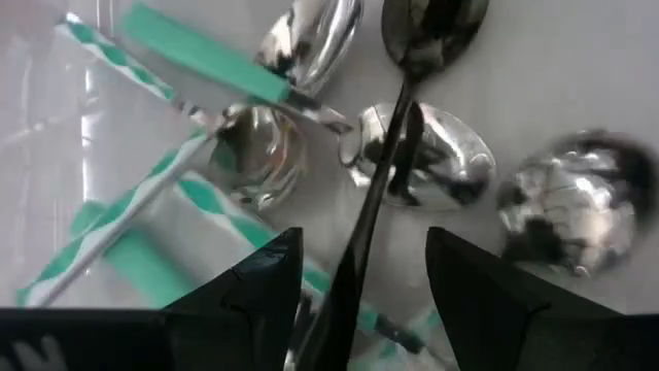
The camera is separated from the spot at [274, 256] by 8.3 cm.
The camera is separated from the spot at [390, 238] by 12.0 cm.
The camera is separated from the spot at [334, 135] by 13.2 cm.
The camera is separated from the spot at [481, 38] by 12.2 cm.
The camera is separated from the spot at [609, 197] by 9.5 cm.
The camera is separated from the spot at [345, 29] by 13.7 cm.
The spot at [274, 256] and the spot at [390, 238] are 5.1 cm apart.
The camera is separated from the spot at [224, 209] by 13.3 cm.
